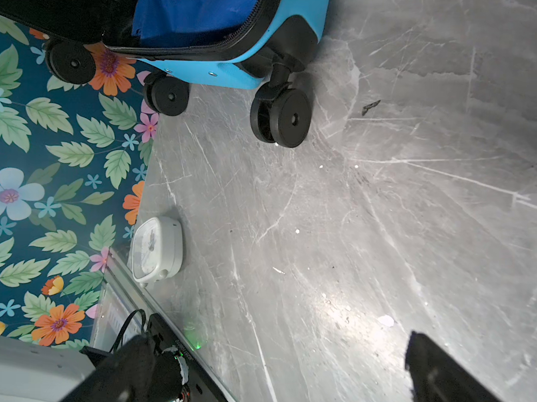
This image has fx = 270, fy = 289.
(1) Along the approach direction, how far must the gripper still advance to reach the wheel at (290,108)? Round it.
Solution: Roughly 22cm.
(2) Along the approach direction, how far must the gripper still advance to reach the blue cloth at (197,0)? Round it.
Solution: Roughly 35cm.
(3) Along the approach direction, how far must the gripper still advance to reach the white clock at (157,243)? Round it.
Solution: Roughly 27cm.
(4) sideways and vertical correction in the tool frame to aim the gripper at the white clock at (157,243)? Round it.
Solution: The gripper should go 18cm to the left and 16cm down.
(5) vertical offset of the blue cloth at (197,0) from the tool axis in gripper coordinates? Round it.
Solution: The gripper's vertical error to the blue cloth at (197,0), expressed in its own frame, is 14cm up.
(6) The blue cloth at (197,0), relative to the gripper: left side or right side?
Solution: Left, that's it.
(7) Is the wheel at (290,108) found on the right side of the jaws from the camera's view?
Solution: yes
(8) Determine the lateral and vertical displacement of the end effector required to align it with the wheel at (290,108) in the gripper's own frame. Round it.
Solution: Aligning the claw with the wheel at (290,108) in gripper coordinates takes 2cm to the right and 4cm up.
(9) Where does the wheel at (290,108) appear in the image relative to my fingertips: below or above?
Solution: The wheel at (290,108) appears above the fingertips in the image.
